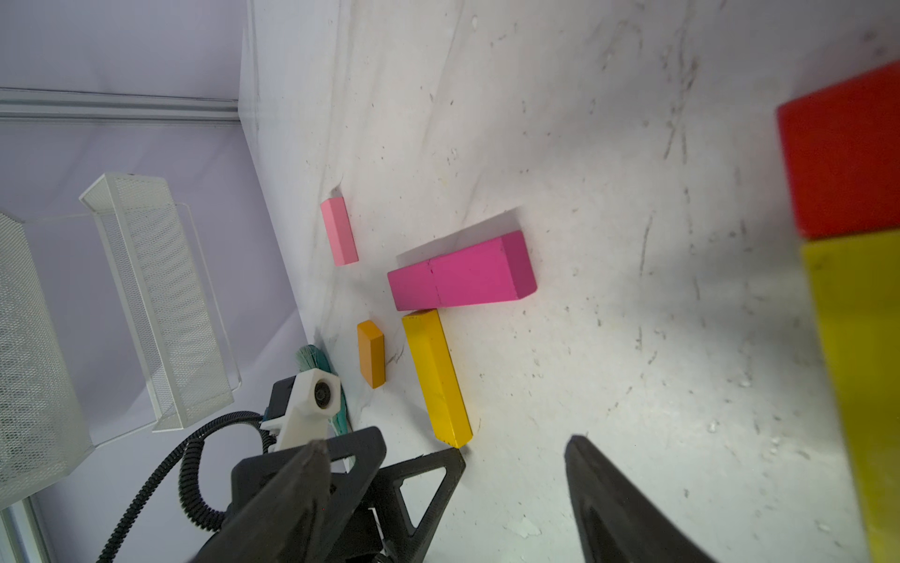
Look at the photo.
In the photo, does the orange block at <371, 353> appear to the left of the hand? True or false? True.
